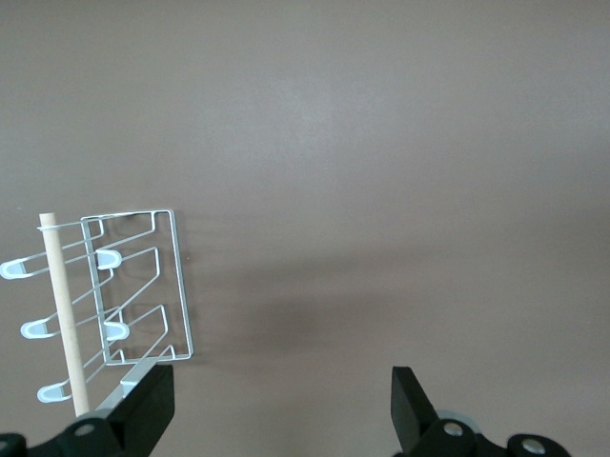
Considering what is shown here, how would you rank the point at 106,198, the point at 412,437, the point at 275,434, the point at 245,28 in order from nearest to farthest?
the point at 412,437
the point at 245,28
the point at 106,198
the point at 275,434

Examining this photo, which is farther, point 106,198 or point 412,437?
point 106,198

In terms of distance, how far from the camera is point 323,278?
0.546 meters

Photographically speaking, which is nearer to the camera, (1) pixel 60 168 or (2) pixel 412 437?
(2) pixel 412 437

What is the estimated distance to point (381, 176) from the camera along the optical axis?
525 millimetres

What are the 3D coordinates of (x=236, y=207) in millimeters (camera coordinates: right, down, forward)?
(-102, -37, 532)

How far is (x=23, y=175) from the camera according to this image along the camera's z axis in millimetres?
528

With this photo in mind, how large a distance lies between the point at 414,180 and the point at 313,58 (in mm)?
219

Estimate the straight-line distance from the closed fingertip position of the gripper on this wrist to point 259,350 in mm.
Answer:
420

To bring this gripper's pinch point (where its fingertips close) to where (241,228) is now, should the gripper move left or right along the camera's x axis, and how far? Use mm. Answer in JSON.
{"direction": "left", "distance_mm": 86}

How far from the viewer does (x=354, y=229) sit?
1.758 ft

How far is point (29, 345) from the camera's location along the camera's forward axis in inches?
22.19

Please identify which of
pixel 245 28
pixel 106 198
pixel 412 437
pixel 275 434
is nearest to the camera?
pixel 412 437

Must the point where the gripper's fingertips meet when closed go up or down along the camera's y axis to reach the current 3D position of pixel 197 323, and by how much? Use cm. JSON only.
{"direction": "down", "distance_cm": 7.5}

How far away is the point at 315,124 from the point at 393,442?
50.5 centimetres

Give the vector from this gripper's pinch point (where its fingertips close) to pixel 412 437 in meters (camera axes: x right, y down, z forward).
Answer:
(0.044, 0.005, -0.044)

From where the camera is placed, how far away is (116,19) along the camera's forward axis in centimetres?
49.7

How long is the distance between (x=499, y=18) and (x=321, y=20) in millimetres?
240

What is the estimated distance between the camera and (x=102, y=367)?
552 millimetres

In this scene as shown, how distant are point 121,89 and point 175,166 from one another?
12.7cm

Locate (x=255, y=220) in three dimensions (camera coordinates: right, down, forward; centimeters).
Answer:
(-7.5, -1.8, 53.5)

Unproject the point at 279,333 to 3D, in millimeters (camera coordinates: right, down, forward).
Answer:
(-43, 153, 559)

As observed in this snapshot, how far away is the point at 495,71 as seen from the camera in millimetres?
503

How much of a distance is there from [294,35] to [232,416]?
573mm

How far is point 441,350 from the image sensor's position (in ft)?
1.841

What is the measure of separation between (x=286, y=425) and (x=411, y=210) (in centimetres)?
38.5

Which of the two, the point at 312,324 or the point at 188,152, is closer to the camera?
the point at 188,152
